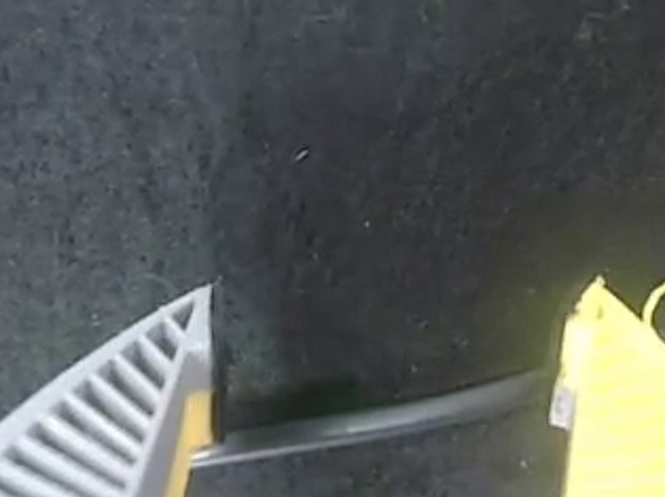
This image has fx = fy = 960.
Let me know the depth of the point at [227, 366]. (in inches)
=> 5.2 in
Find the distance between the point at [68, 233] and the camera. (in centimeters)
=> 13.7 cm
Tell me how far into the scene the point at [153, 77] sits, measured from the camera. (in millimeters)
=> 132 mm
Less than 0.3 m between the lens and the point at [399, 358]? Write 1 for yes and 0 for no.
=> 1
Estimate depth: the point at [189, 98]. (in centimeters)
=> 13.3 cm
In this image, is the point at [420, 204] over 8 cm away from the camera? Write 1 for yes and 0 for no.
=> 1
